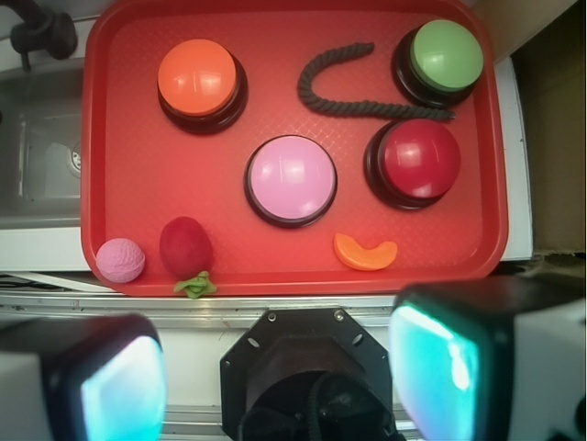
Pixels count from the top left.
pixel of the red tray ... (500, 165)
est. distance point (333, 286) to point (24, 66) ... 40.2 cm
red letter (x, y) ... can't see any red letter
